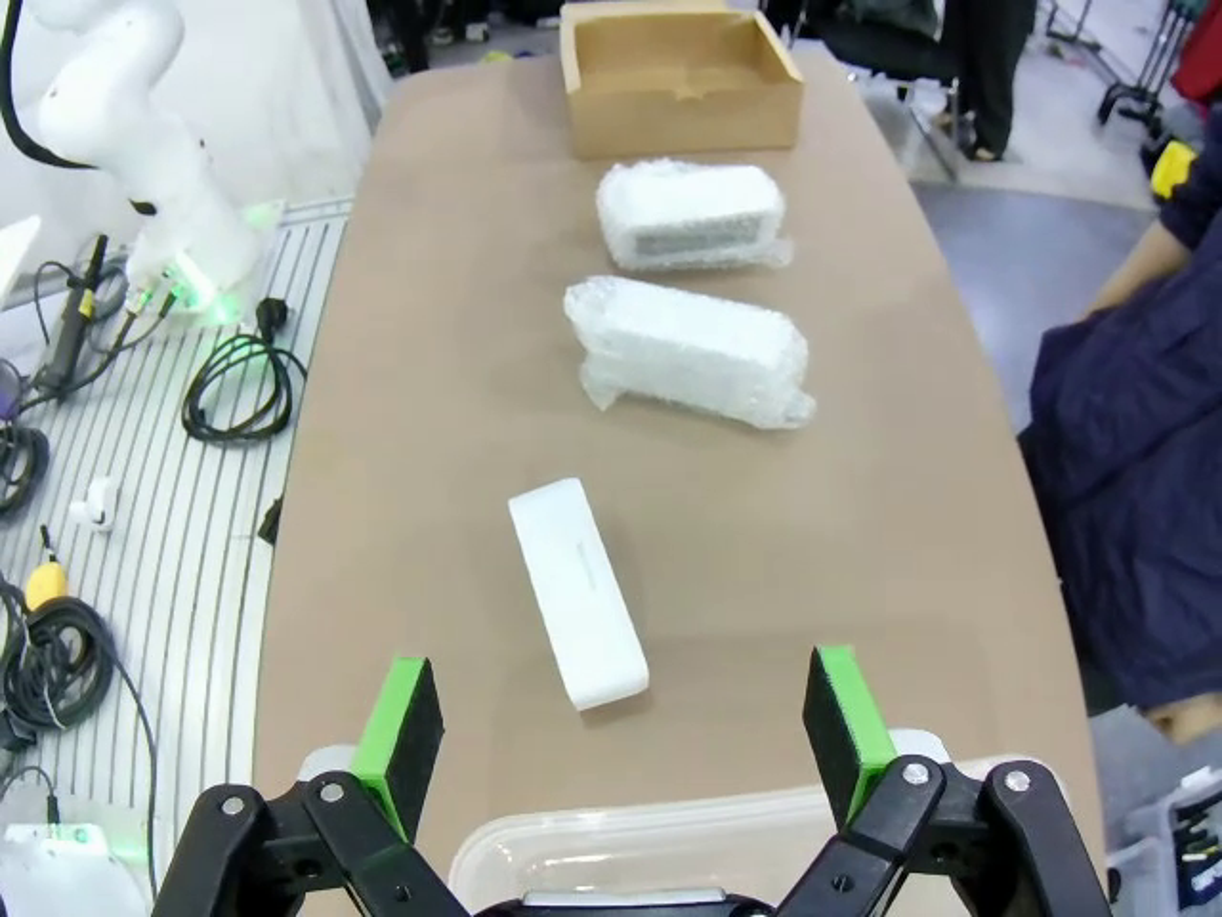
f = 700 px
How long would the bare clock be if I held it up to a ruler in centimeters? 13.9 cm.
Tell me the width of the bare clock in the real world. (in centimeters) 4.7 cm.
